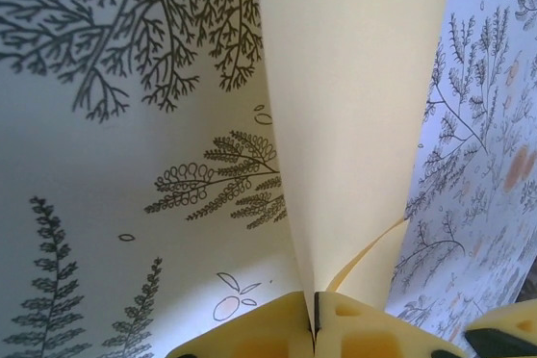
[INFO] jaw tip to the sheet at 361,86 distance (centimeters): 6.0
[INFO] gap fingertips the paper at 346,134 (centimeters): 4.7
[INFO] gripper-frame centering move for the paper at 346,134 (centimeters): right by 0.9, up by 3.6
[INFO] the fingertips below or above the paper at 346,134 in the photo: below
